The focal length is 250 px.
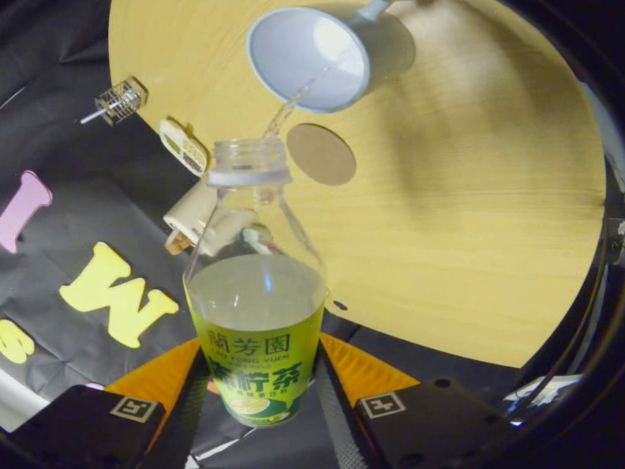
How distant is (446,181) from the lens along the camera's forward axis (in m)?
0.232

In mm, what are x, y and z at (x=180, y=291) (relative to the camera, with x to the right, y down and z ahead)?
(-404, 210, 698)

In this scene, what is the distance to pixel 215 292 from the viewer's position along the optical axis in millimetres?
85

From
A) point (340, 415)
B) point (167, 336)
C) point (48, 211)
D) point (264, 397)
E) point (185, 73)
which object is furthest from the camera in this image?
point (167, 336)

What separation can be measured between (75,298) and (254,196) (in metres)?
0.848

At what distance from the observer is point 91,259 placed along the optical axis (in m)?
0.529

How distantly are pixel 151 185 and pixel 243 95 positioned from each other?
465mm

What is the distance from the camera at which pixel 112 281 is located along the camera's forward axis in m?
0.574

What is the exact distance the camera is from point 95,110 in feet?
1.453

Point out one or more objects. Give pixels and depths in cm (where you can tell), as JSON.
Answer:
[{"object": "round brown coaster", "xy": [321, 154], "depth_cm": 34.0}, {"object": "clear bottle", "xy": [256, 291]}, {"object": "pale blue-white cup", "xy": [309, 58]}, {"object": "wooden table", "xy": [453, 204], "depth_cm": 24.9}, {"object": "pin", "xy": [120, 100], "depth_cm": 37.9}]

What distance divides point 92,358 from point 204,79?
103.1 cm

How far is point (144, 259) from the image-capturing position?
24.46 inches

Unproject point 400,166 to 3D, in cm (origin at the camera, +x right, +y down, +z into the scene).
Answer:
(10.2, -8.5, 26.4)

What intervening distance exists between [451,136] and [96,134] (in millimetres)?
813

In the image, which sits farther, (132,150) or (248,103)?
(132,150)

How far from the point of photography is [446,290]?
0.397m

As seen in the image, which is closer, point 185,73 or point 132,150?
point 185,73

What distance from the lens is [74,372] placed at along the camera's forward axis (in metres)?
0.478
